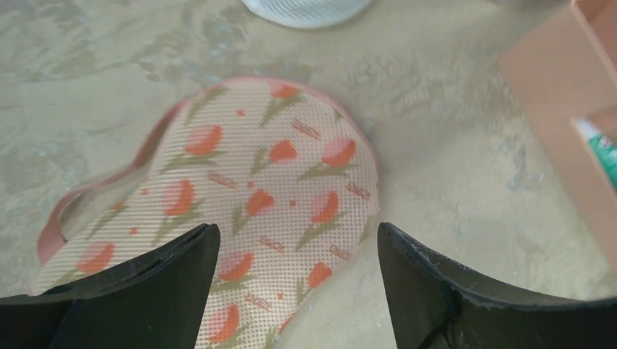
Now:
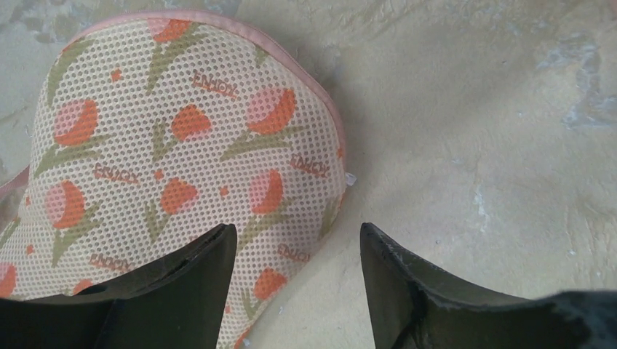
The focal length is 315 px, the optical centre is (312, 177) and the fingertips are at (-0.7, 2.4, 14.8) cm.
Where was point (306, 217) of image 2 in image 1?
[352, 226]
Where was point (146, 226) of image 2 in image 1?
[231, 222]
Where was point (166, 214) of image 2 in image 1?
[247, 215]
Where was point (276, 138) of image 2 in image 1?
[339, 169]
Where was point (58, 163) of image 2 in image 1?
[182, 166]
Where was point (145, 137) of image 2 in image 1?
[249, 156]
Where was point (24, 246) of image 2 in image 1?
[128, 228]
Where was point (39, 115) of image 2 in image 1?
[176, 130]
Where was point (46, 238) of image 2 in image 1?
[153, 223]
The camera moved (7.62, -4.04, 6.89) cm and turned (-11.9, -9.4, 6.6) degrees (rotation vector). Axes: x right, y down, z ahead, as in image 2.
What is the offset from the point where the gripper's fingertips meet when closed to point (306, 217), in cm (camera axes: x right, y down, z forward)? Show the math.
Same point in image 1: (352, 226)
Lens distortion: small
Without the rotation = (352, 226) rotated by (11.9, 9.4, -6.6) degrees = (407, 153)
Disparity in x = 407 - 306 = 101 px
Pixels from centre = 407 - 312 = 95 px
Depth = (focal length × move right - pixels from centre × move ahead) / disparity = (315 × 7.62 - 95 × 6.89) / 101 = (2400.3 - 654.55) / 101 = 1745.75 / 101 = 17.3 cm
Right of the camera = (x - centre x) × depth / focal length = (306 - 312) × 17.3 / 315 = -0.3 cm
Down from the camera = (y - centre y) × depth / focal length = (217 - 177) × 17.3 / 315 = 2.2 cm
Offset = (right, down, depth) - fingertips = (-0.3, 2.2, 17.3) - (-0.7, 2.4, 14.8) = (0.4, -0.2, 2.5) cm
Is that point where the fingertips would close? no
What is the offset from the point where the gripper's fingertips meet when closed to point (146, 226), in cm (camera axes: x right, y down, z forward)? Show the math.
Same point in image 1: (231, 222)
Lens distortion: small
Without the rotation = (231, 222) rotated by (11.9, 9.4, -6.6) degrees = (287, 162)
Disparity in x = 287 - 146 = 141 px
Pixels from centre = 287 - 312 = -25 px
Depth = (focal length × move right - pixels from centre × move ahead) / disparity = (315 × 7.62 - (-25) × 6.89) / 141 = (2400.3 - (-172.25)) / 141 = 2572.55 / 141 = 18.2 cm
Right of the camera = (x - centre x) × depth / focal length = (146 - 312) × 18.2 / 315 = -9.6 cm
Down from the camera = (y - centre y) × depth / focal length = (226 - 177) × 18.2 / 315 = 2.8 cm
Offset = (right, down, depth) - fingertips = (-9.6, 2.8, 18.2) - (-0.7, 2.4, 14.8) = (-8.9, 0.4, 3.4) cm
Is that point where the fingertips would close? no
